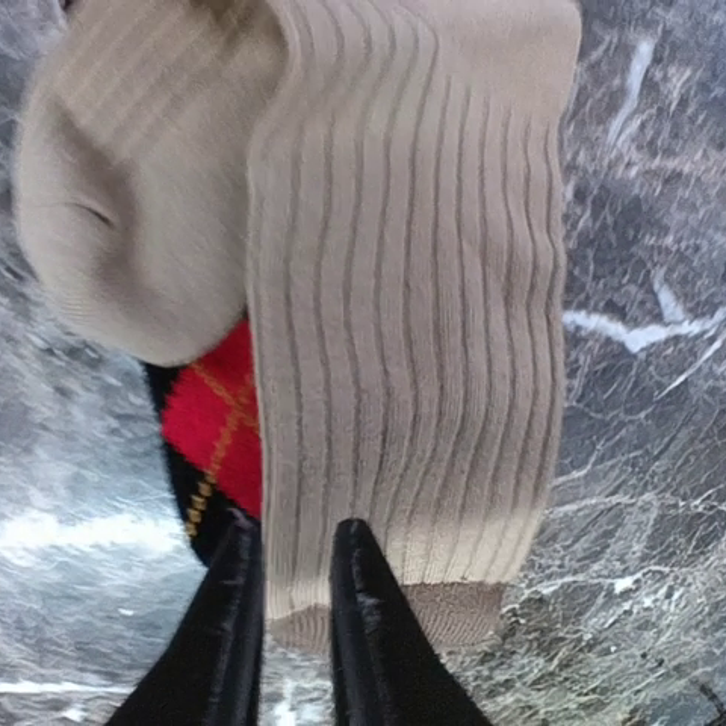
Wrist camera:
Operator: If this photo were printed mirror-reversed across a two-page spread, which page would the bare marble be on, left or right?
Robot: right
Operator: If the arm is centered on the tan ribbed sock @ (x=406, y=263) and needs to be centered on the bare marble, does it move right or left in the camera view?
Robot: left
